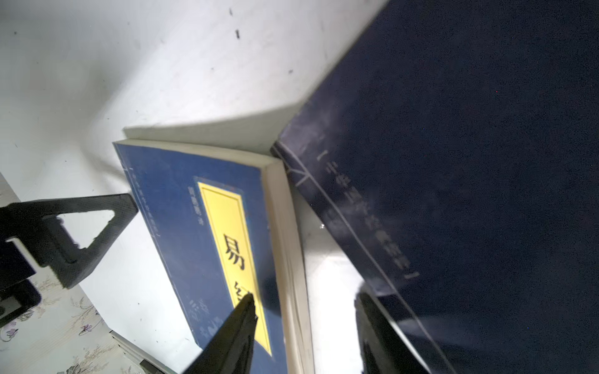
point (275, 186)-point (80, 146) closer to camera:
Point (275, 186)
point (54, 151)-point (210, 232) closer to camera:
Point (210, 232)
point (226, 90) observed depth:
85 mm
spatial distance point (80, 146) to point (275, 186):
211 mm
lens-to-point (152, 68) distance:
100 mm
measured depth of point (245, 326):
83 mm
